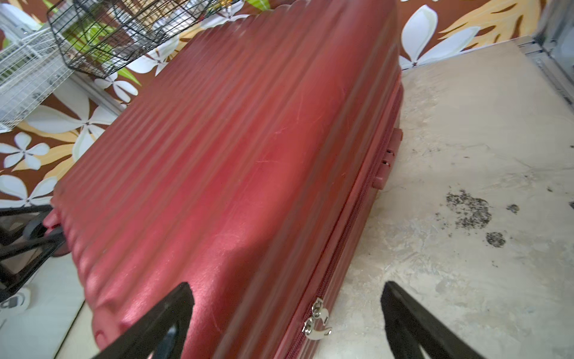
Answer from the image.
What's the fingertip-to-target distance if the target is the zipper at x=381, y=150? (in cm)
21.5 cm away.
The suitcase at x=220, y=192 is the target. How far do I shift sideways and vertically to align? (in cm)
You'd go 4.6 cm left and 1.8 cm up.
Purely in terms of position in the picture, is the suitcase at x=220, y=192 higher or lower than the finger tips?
In the picture, the suitcase at x=220, y=192 appears higher than the finger tips.
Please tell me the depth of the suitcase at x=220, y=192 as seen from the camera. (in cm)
Around 13.9 cm.
